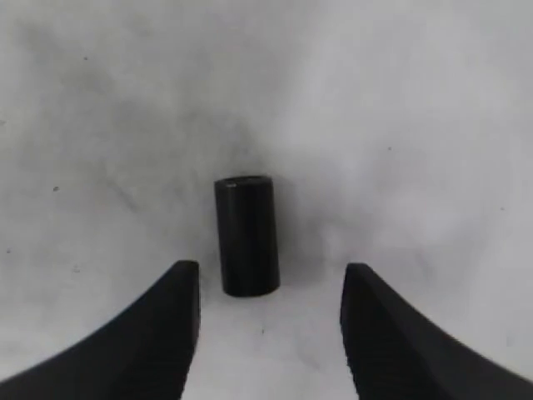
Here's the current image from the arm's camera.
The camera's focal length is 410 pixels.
End to end, the black sleeve spans about 3.5 cm.
The black sleeve is at a depth of 11.8 cm.
From the image, the width of the black sleeve is estimated at 1.7 cm.
